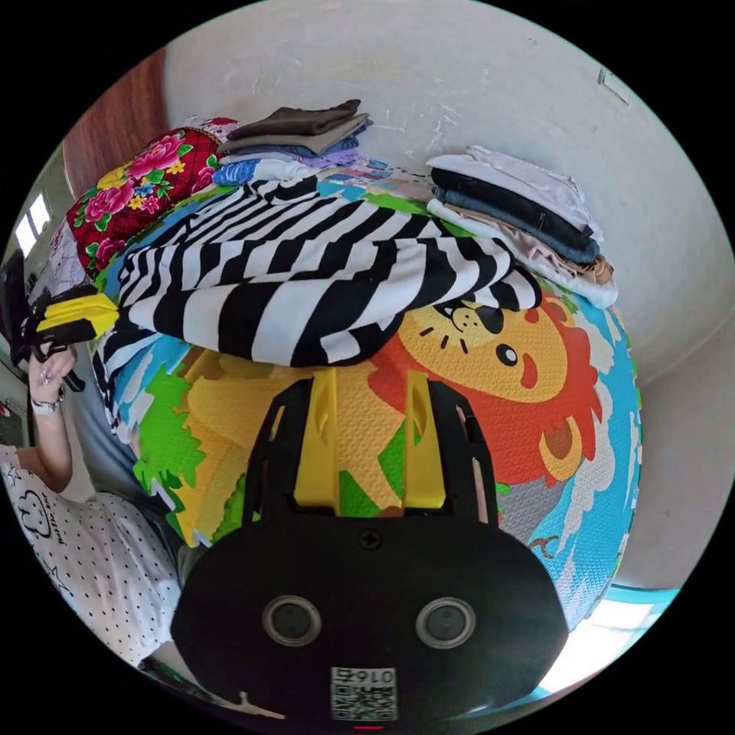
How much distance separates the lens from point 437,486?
0.206 ft

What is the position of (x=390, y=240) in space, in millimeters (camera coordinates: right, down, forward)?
(39, -258, 371)

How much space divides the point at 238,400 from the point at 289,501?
227mm

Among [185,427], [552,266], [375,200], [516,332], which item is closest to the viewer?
[185,427]

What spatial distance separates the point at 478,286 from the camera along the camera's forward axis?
30.7cm

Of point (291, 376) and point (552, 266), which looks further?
point (552, 266)

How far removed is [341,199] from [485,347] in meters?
0.527

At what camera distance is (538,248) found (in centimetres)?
36.0

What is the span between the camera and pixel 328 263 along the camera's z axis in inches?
13.46

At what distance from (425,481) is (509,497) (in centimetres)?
23.3

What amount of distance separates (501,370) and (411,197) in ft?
2.007

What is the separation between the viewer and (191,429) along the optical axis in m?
0.216

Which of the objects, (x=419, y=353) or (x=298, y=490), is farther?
(x=419, y=353)

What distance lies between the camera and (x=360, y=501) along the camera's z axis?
203 mm

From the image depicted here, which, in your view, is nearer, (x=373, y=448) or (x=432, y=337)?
(x=373, y=448)

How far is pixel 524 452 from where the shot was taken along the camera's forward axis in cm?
22.7

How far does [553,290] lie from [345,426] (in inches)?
22.26

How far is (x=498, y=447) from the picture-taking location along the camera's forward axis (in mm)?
230

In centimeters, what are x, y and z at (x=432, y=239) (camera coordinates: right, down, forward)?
(12.4, -26.9, 37.1)

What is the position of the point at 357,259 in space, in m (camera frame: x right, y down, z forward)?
(-0.022, -0.203, 0.348)

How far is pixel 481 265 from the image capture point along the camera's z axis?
11.75 inches

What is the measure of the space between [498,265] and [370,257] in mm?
221

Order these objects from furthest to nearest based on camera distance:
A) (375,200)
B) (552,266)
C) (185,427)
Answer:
(375,200) → (552,266) → (185,427)
